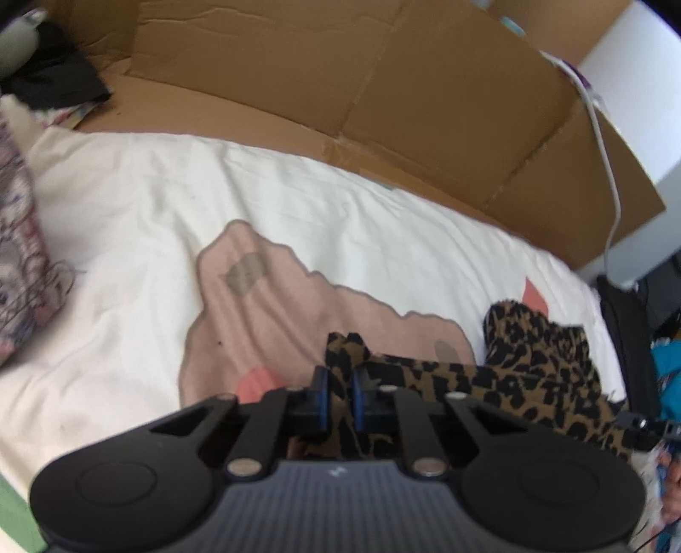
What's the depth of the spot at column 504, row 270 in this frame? Approx. 11.8 inches.
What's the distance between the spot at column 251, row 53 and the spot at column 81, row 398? Approx. 13.4 inches.
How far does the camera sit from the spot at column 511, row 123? Approx. 10.4 inches.
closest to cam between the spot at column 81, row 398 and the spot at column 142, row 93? The spot at column 81, row 398.
